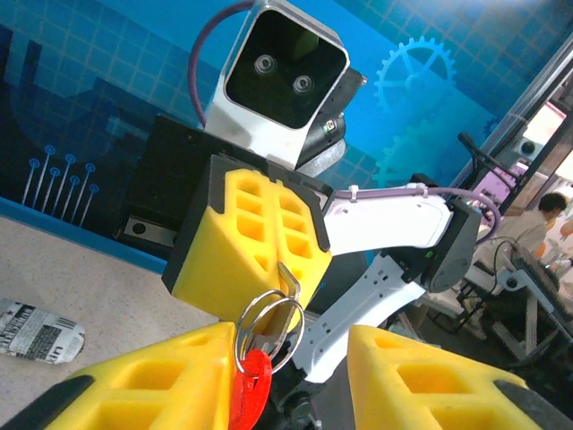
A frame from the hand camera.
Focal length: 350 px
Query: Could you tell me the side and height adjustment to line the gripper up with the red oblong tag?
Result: Left by 1.0 centimetres, down by 1.0 centimetres
